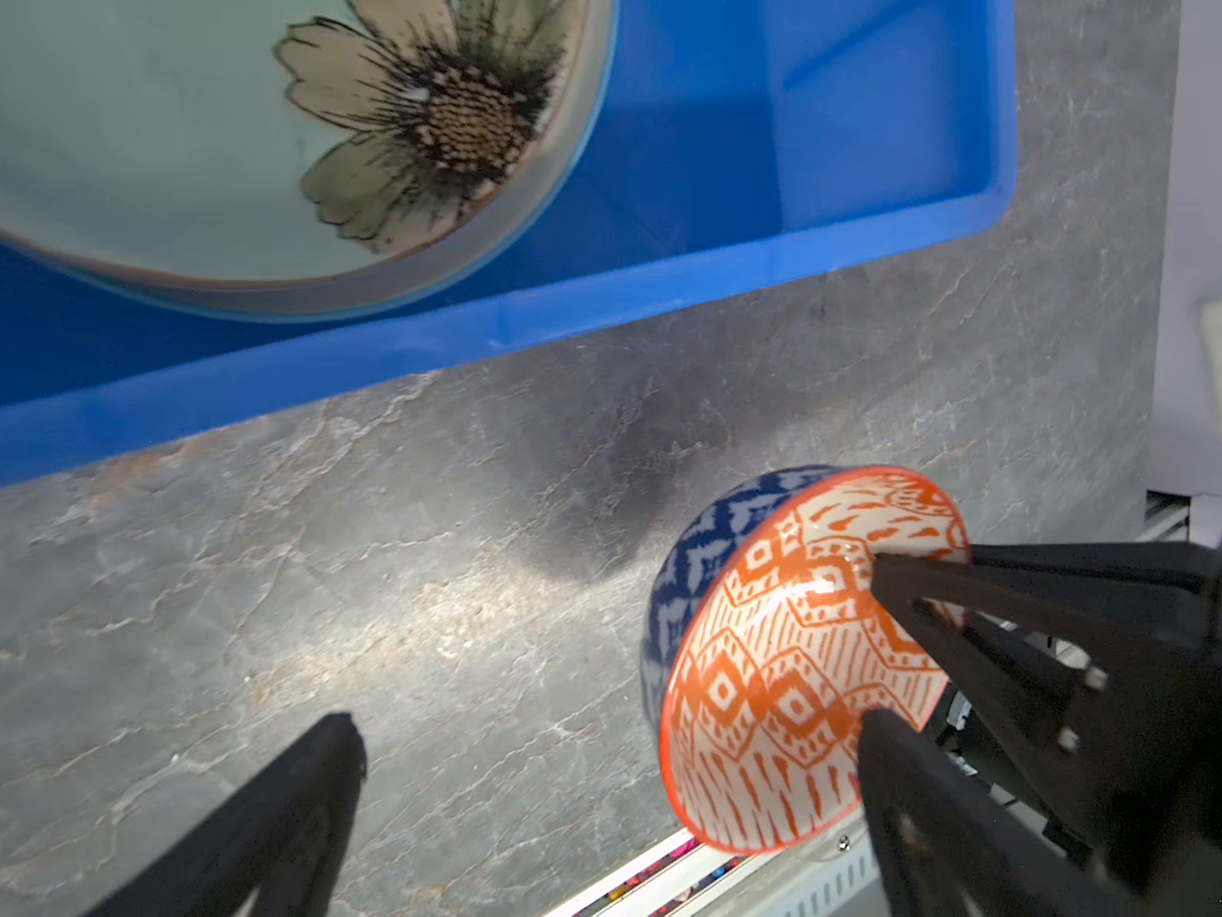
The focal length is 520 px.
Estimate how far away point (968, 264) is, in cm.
31.4
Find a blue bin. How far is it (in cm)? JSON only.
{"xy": [805, 138], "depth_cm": 22.7}
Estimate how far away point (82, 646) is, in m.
0.173
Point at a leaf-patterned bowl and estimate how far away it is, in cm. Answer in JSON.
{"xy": [774, 651], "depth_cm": 20.2}
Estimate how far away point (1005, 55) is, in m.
0.162
